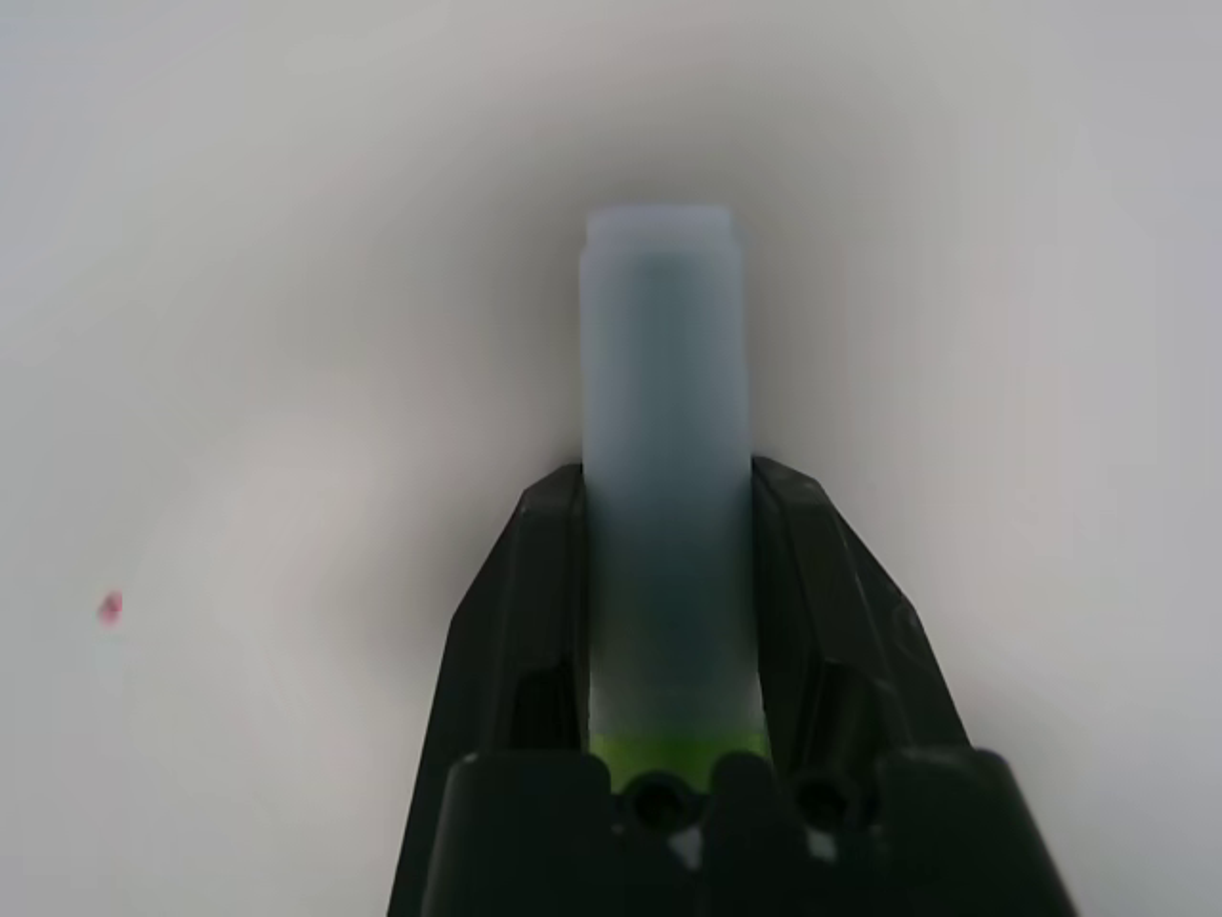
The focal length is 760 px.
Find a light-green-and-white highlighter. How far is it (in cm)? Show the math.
Position in the image: (663, 421)
Edge pixels: (587, 498), (751, 494)
Size in the image = √((751 - 587)² + (498 - 494)²) = 164 px
Physical size ≈ 2.3 cm
Distance = focal length × physical size / size in the image = 760 × 2.3 / 164 = 10.7 cm
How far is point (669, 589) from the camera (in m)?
0.104
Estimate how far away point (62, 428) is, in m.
0.131
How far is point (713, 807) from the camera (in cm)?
6.0
